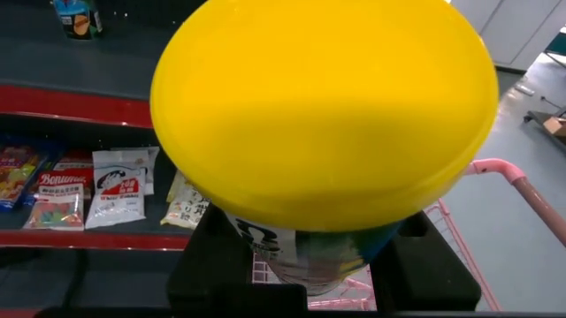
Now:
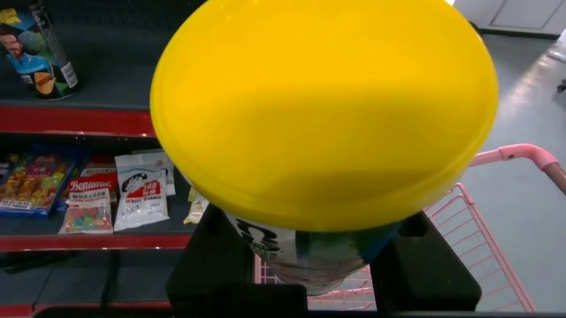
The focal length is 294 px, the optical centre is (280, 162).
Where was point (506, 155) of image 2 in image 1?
[479, 168]
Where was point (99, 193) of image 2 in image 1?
[72, 188]
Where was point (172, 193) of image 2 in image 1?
[151, 192]
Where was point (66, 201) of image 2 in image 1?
[35, 195]
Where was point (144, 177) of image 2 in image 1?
[122, 174]
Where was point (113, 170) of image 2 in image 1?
[89, 166]
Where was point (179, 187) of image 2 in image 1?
[158, 187]
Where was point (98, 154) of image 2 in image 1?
[75, 148]
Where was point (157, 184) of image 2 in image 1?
[136, 182]
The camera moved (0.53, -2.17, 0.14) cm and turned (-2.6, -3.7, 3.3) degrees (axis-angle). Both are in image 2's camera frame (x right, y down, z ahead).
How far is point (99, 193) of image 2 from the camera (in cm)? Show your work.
Same point in image 1: (72, 188)
Lens distortion: small
With the camera's turn undone = (72, 188) rotated by (2.6, 3.7, -3.3) degrees = (101, 185)
Parallax in y = 185 − 193 = -8 px, too small to triangulate
Depth by eye ≈ 74.6 cm
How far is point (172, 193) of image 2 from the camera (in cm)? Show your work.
Same point in image 1: (151, 192)
Lens distortion: small
With the camera's turn undone = (151, 192) rotated by (2.6, 3.7, -3.3) degrees = (175, 185)
Parallax in y = 185 − 193 = -8 px, too small to triangulate
Depth by eye ≈ 78.6 cm
